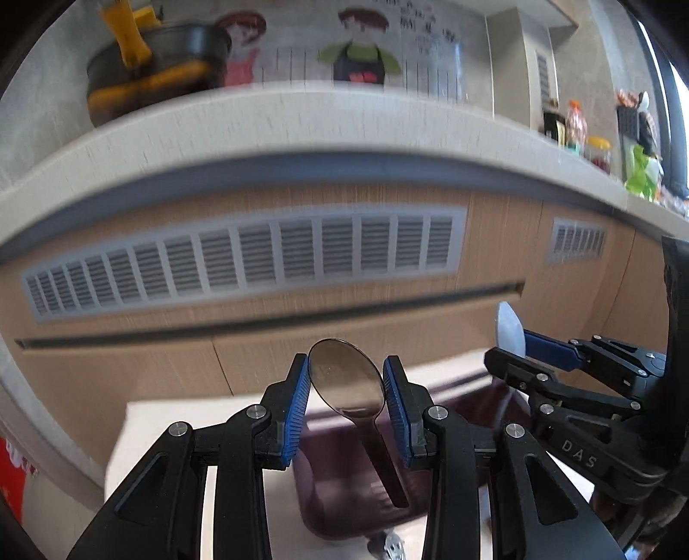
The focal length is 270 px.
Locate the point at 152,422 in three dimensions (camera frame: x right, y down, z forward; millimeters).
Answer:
(-248, 168, 242)

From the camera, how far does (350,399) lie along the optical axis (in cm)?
11.3

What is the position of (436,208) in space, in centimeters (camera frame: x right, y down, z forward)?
(9.4, -8.6, 25.5)

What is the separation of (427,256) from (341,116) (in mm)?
171

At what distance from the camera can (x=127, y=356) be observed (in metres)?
0.24

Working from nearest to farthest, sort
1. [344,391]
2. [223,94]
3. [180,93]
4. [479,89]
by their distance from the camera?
[344,391] < [223,94] < [180,93] < [479,89]

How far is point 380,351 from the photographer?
328 mm

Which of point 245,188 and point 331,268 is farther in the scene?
point 331,268

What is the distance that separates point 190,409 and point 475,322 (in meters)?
0.41

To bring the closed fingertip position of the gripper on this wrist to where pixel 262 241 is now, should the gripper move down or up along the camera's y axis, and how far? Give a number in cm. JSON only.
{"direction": "up", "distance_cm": 8.0}

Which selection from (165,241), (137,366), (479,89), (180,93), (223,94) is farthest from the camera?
(479,89)

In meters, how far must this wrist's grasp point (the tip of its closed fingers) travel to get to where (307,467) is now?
0.08

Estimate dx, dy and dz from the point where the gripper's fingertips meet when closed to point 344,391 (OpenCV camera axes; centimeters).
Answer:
(0.0, 1.1, -1.6)

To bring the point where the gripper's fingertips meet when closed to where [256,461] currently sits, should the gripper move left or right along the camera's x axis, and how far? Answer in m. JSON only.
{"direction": "left", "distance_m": 0.024}

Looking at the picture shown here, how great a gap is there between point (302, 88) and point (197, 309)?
0.22m

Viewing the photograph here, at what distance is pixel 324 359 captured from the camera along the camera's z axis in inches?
4.73

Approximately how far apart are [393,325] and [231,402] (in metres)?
0.23

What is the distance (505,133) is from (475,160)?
0.06 m

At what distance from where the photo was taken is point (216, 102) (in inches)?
5.58

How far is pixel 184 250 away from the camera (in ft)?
0.69

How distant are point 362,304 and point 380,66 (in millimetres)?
777

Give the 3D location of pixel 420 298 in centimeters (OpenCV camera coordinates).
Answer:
(9.0, 0.9, 30.8)

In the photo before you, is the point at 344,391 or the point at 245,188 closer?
the point at 344,391

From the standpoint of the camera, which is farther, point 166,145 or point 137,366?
point 137,366

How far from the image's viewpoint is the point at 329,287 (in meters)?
0.27

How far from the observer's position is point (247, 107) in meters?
0.15

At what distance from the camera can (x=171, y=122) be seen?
138 millimetres
